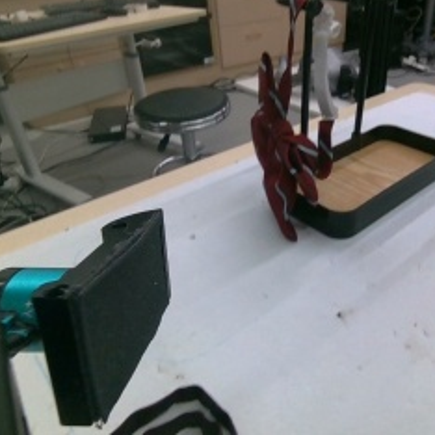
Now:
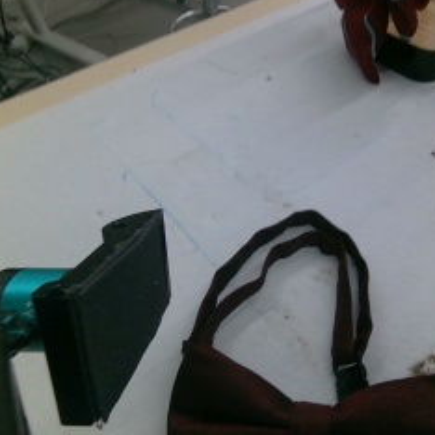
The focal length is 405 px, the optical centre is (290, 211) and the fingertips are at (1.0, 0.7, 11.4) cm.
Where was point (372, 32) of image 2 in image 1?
[284, 197]
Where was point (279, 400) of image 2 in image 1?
out of view
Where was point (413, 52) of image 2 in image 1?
[327, 213]
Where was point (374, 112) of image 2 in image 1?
[287, 271]
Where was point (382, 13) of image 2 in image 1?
[290, 181]
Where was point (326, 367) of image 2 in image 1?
out of view
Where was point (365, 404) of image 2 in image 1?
out of view
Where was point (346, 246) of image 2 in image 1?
[227, 429]
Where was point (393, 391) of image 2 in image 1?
out of view
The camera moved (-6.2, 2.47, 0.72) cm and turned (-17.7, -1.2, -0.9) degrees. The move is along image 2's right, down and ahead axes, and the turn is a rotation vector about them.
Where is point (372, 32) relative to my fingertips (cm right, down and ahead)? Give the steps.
Same point in image 1: (284, 197)
Lens distortion: small
With the camera's turn undone = (284, 197) rotated by (17.7, 1.2, 0.9) degrees = (294, 66)
Disparity in x = 294 − 372 = -78 px
Pixels from centre = 294 − 290 = 4 px
Depth = (focal length × move right − pixels from centre × move ahead) / disparity = (405 × (-6.2) − 4 × 0.72) / (-78) = (-2511 − 2.88) / (-78) = -2513.88 / (-78) = 32.2 cm
Right of the camera = (x − centre x) × depth / focal length = (372 − 290) × 32.2 / 405 = 6.5 cm
Down from the camera = (y − centre y) × depth / focal length = (32 − 211) × 32.2 / 405 = -14.2 cm
From the fingertips = (right, down, depth) − fingertips = (6.5, -14.2, 32.2) − (1.0, 0.7, 11.4) = (5.5, -14.9, 20.8) cm
If I closed now, would that point be between the fingertips? no
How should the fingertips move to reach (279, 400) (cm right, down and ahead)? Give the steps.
Same point in image 1: out of view, so can't triangulate
Estimated depth ≈ 16.7 cm
Right of the camera = (x − centre x) × depth / focal length = (279 − 290) × 16.7 / 405 = -0.5 cm
Down from the camera = (y − centre y) × depth / focal length = (400 − 211) × 16.7 / 405 = 7.8 cm
From the fingertips = (right, down, depth) − fingertips = (-0.5, 7.8, 16.7) − (1.0, 0.7, 11.4) = (-1.5, 7.1, 5.3) cm
If I closed now, would that point be between the fingertips? no
